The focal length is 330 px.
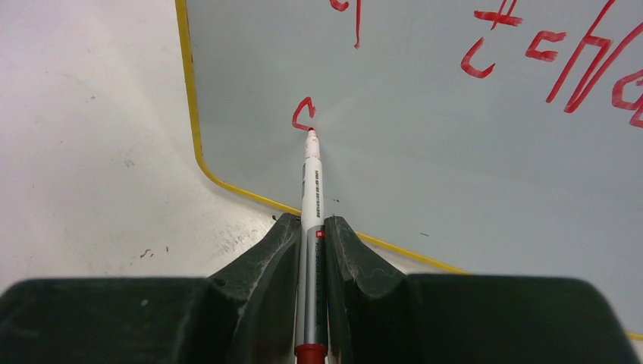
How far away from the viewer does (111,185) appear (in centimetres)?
26.9

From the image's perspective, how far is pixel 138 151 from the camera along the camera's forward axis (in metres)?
0.28

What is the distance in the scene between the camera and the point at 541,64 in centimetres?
13.4

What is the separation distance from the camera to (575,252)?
0.19 m

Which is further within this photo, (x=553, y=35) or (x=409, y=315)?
(x=553, y=35)

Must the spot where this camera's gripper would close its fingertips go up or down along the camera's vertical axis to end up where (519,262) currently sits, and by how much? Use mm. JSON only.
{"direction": "down", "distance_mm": 33}

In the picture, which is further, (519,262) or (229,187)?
(229,187)

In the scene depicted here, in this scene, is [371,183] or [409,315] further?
[371,183]

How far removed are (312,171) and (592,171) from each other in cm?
13.5

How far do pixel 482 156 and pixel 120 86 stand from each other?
1.060 feet

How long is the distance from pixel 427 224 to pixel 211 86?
0.16 meters

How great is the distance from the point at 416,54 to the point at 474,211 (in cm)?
10.1

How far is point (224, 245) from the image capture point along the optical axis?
0.25 m

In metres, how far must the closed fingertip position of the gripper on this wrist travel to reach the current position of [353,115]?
0.07

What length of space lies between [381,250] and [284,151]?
0.11m

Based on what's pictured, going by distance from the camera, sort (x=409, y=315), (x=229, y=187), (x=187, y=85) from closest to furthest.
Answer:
(x=409, y=315), (x=187, y=85), (x=229, y=187)

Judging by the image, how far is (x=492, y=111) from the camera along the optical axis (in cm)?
15.2

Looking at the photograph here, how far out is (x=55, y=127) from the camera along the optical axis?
0.29 meters

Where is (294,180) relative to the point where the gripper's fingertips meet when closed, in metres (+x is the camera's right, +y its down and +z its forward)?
(-0.014, -0.019, 0.077)

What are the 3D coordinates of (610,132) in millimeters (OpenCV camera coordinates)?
(128, -22, 143)

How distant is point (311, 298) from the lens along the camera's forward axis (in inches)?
4.23

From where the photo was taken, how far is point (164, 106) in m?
0.31

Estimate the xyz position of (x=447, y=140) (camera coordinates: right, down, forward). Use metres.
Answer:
(0.067, -0.021, 0.170)

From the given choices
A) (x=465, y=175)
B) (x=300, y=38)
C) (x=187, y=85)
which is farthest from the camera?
(x=187, y=85)

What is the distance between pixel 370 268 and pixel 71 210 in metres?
0.27

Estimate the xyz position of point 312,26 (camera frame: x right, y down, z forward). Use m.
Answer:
(-0.003, -0.073, 0.154)

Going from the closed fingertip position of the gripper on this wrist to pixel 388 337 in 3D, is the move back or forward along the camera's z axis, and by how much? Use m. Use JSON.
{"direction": "back", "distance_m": 0.111}
